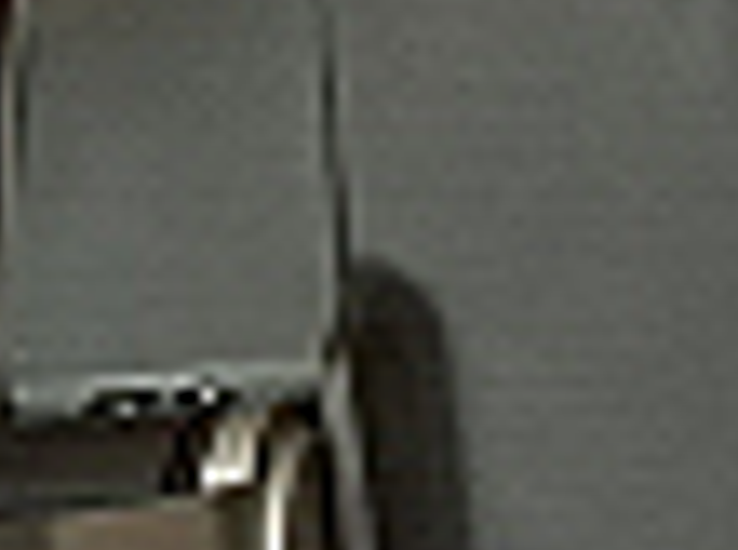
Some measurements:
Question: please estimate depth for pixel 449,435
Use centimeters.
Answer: Approx. 45.3 centimeters

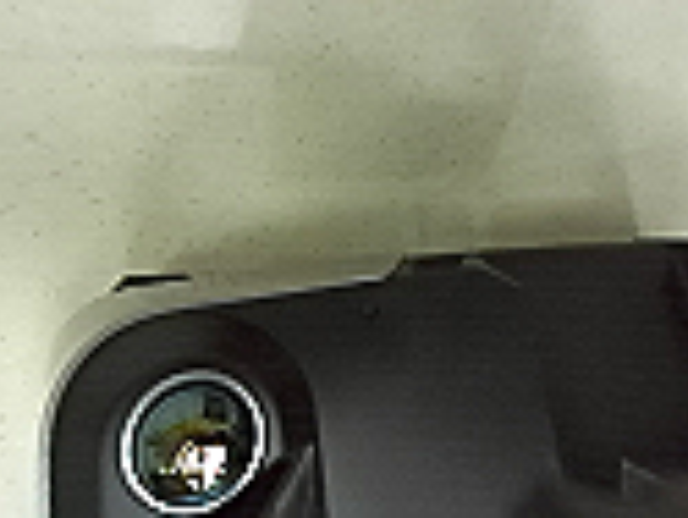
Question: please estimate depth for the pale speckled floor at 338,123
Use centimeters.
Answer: Approx. 54.4 centimeters

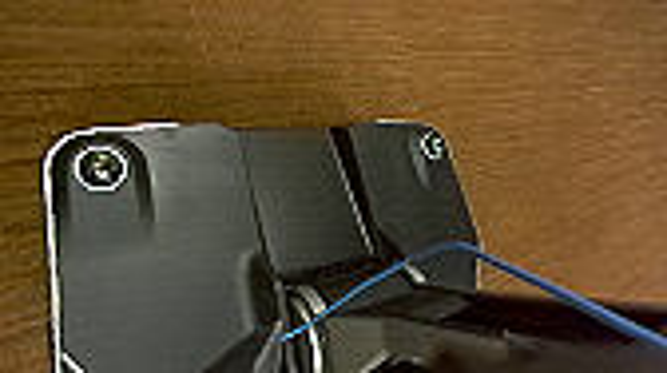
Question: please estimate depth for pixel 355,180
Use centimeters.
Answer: Approx. 61.1 centimeters

